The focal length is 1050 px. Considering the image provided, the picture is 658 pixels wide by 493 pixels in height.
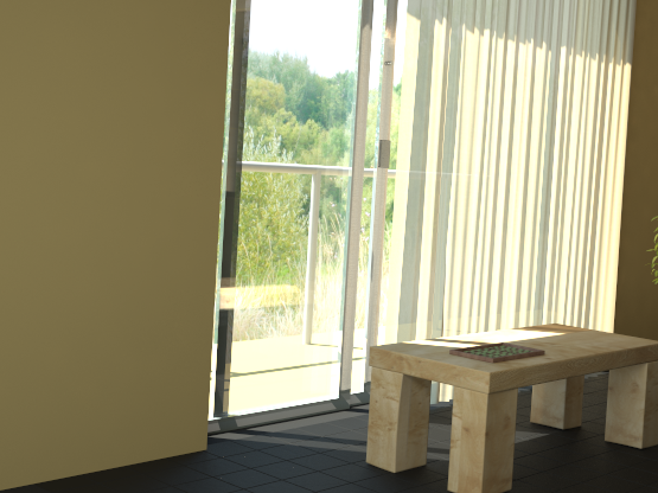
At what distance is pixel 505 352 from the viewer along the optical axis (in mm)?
3543

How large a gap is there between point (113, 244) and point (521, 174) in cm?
210

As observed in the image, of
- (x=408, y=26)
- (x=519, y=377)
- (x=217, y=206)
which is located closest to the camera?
(x=519, y=377)

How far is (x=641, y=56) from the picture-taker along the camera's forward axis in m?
5.47

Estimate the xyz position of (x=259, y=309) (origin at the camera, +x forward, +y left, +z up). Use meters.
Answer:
(4.03, 0.26, -0.24)

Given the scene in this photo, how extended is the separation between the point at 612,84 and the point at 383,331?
2140 mm

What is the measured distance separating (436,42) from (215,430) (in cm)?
177

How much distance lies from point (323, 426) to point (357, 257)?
0.71 meters

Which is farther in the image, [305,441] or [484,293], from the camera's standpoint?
[484,293]

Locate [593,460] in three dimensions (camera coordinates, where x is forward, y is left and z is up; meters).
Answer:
(3.76, -0.95, -0.77)

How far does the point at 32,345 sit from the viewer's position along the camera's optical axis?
321 cm

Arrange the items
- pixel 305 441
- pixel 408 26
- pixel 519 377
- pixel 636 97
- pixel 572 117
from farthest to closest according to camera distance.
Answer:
1. pixel 636 97
2. pixel 572 117
3. pixel 408 26
4. pixel 305 441
5. pixel 519 377

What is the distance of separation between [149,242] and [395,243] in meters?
1.13

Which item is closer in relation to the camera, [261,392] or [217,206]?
[217,206]

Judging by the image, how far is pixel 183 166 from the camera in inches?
138

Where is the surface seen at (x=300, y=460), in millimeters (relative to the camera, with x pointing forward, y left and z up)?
(3616, 93, -724)

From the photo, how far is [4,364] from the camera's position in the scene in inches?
124

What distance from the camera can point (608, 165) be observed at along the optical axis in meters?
5.25

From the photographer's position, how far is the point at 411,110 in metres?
4.19

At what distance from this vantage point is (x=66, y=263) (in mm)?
3261

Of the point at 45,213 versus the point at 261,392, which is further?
the point at 261,392

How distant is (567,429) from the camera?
4.20 meters

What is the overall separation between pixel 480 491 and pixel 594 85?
2584 millimetres
